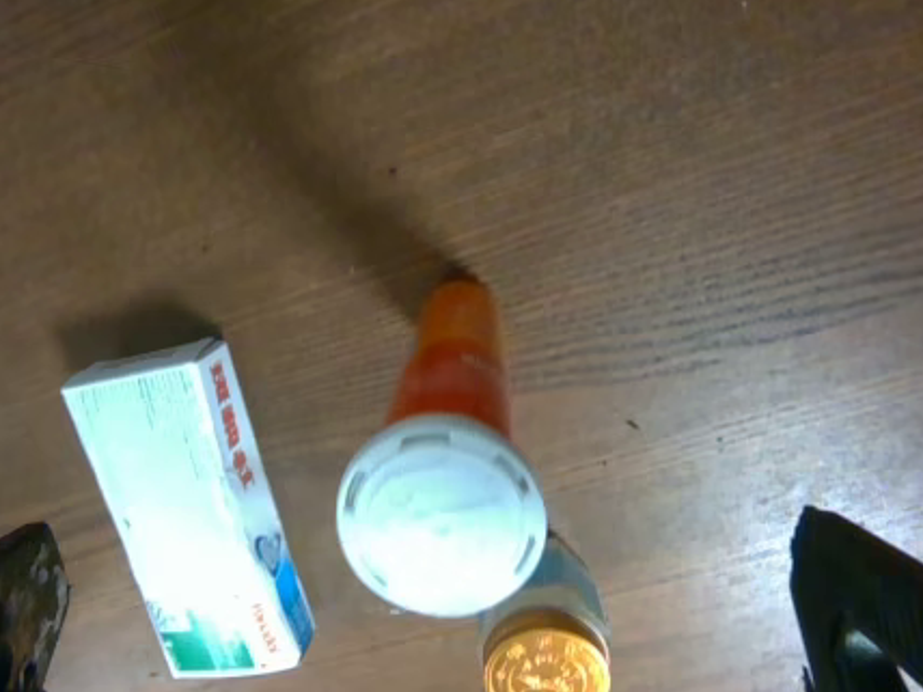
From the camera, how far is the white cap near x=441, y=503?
I'd say 11.2 centimeters.

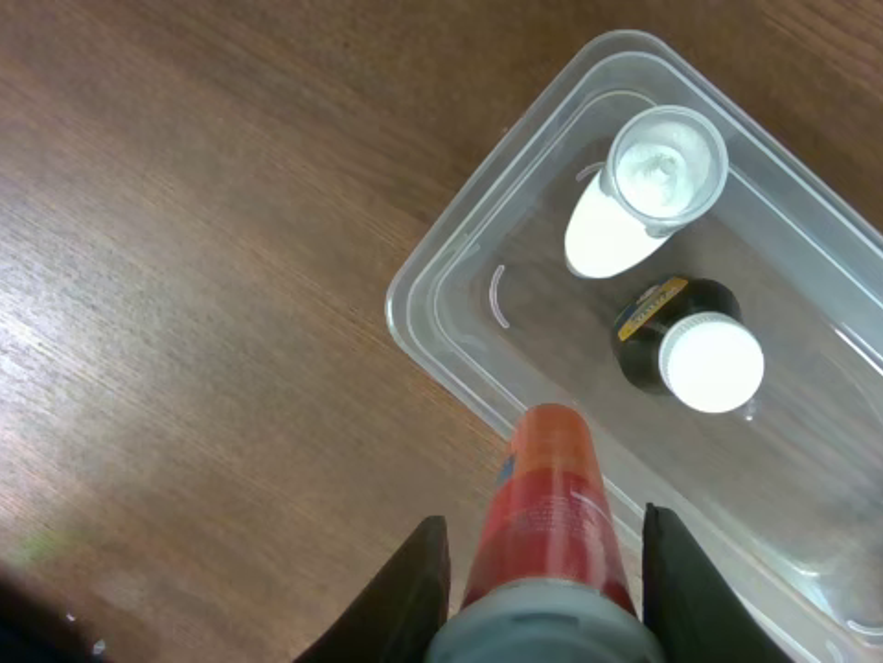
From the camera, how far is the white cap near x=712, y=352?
I'd say 18.3 centimeters.

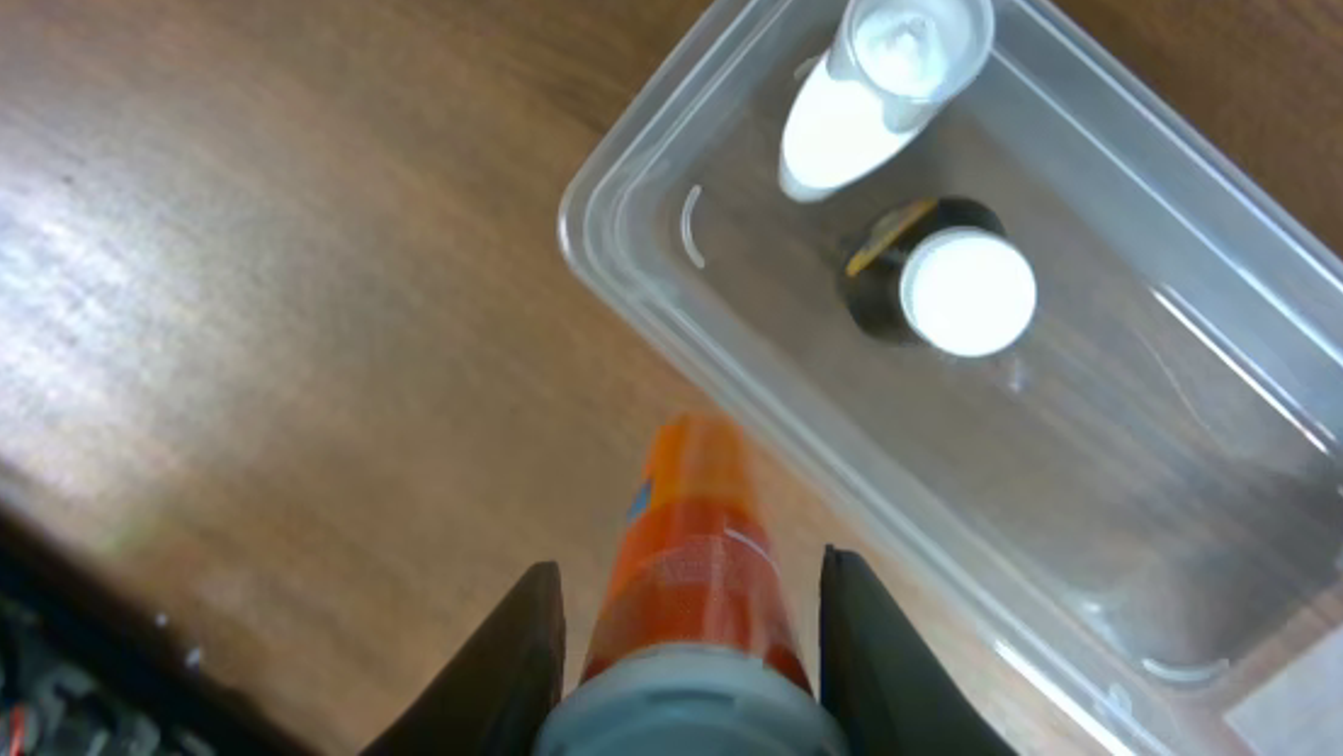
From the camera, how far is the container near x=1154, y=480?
I'd say 30.5 centimeters.

